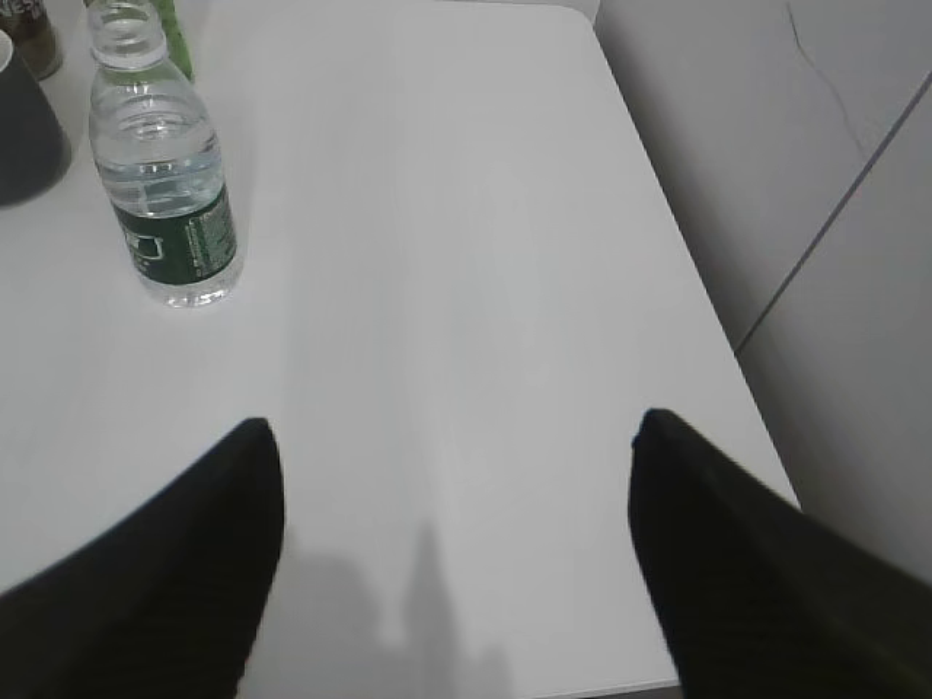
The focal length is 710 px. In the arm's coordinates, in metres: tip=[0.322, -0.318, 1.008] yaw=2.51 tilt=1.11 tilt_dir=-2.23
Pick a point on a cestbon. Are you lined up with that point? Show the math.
Cestbon: at (159, 190)
Going straight down, the gripper lands: below the image
Gap right in the image ≈ -0.133 m
Gap up in the image ≈ 0.215 m
Image right, in the arm's axes = (cos(yaw), sin(yaw)) = (cos(2.51), sin(2.51)) = (-0.807, 0.590)
Image up, in the arm's axes = (-sin(yaw), cos(yaw)) = (-0.590, -0.807)
Move = gap right × image right + gap up × image up = -0.133 × (-0.807, 0.590) + 0.215 × (-0.590, -0.807) = (-0.020, -0.252) m
Target = tip + move = (0.322, -0.318) + (-0.020, -0.252) = (0.302, -0.570) m
Length of the move = √((-0.020)² + (-0.252)²) = 0.253 m
Lined up (within 0.02 m)? 0.253 ≥ 0.02, so no
